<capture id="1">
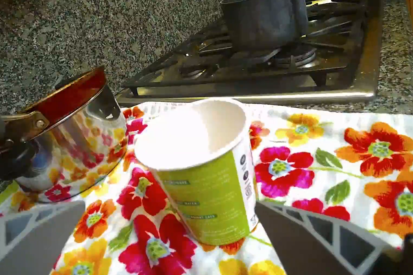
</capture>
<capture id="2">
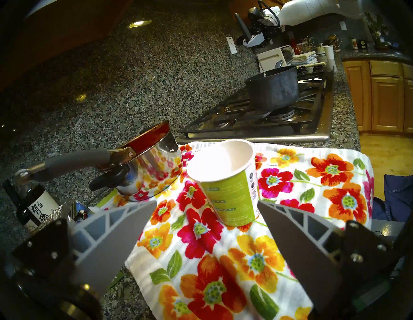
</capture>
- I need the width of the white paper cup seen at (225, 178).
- 0.067 metres
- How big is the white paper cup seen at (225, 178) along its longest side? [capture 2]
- 0.114 metres
